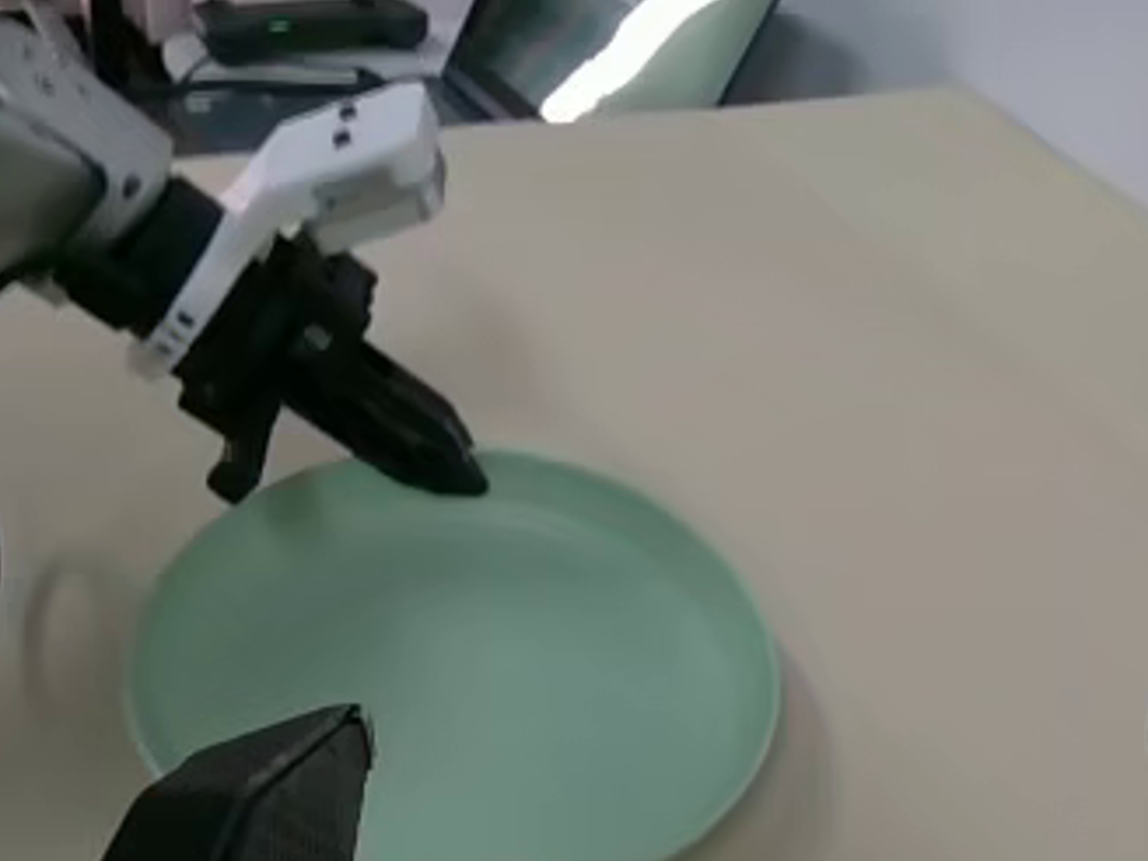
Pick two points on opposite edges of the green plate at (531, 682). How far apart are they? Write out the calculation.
Physical size ~ 18.9 cm
Endpoints: (131, 682), (778, 682)
Apparent size = 778 - 131 = 647 px
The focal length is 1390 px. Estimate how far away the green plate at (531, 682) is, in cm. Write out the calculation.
Depth = focal length * physical size / apparent size = 1390 * 18.9 / 647 = 40.6 cm
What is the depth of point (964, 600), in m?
0.48
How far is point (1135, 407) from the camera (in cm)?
59.9
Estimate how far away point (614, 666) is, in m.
0.43
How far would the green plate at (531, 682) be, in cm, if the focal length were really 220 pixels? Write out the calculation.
Depth = focal length * physical size / apparent size = 220 * 18.9 / 647 = 6.4 cm
